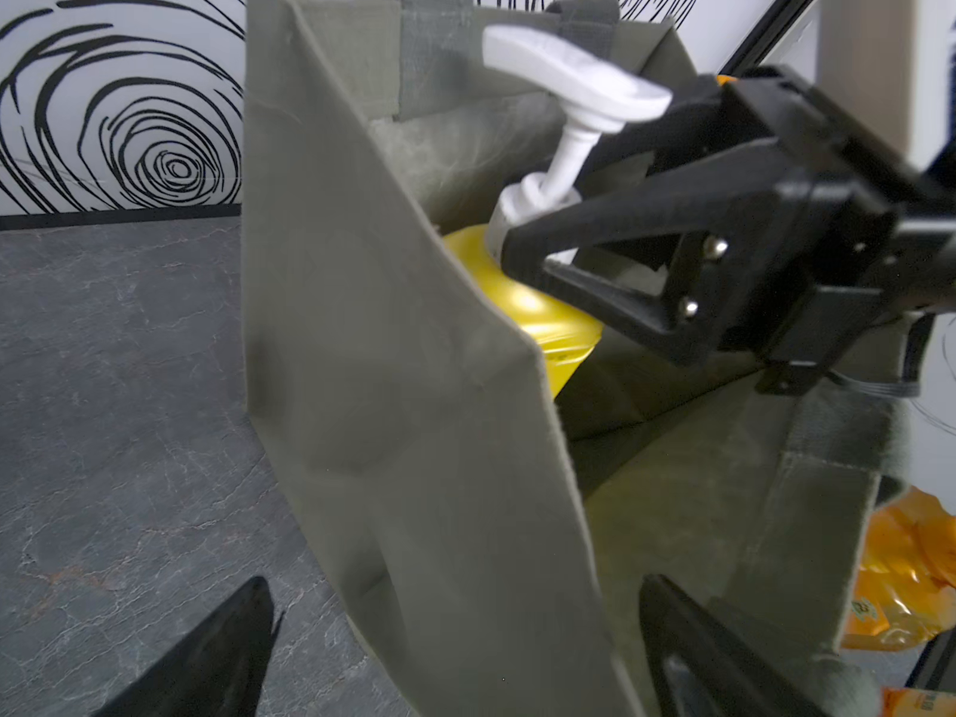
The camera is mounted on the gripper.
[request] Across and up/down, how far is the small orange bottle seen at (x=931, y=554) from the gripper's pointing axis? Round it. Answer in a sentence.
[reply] To center the small orange bottle seen at (x=931, y=554) on the tool axis, the gripper moves 28 centimeters right and 11 centimeters down.
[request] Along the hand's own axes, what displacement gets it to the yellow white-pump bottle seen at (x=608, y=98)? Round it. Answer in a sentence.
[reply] Move 4 centimeters right, 10 centimeters up and 7 centimeters forward.
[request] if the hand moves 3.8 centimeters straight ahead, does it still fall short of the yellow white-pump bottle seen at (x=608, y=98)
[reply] yes
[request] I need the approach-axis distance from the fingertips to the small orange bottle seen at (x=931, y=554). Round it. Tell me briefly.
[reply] 10 centimeters along the approach axis.
